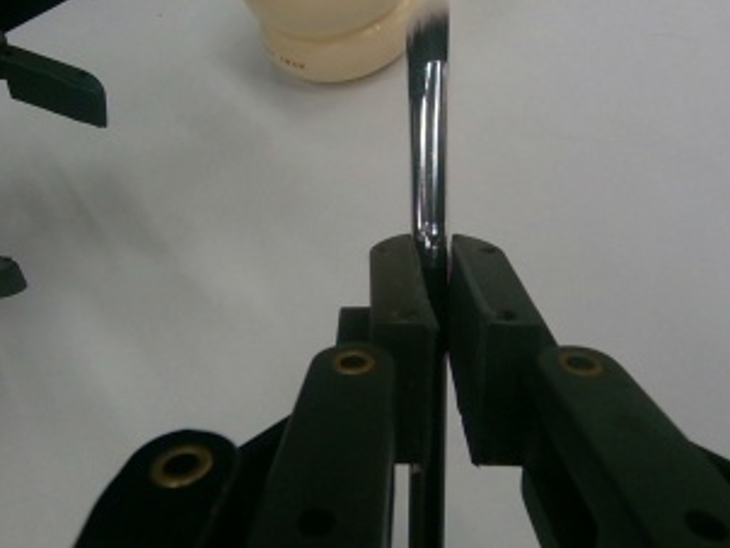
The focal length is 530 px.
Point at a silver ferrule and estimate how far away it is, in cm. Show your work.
Position in the image: (424, 100)
Edges: (429, 63), (429, 266)
Apparent size = 266 − 63 = 203 px
Physical size ≈ 3.5 cm
Distance from the camera = focal length × physical size ÷ apparent size = 530 × 3.5 ÷ 203 = 9.1 cm
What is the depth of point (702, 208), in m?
0.235
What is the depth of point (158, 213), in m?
0.293
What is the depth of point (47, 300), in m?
0.276
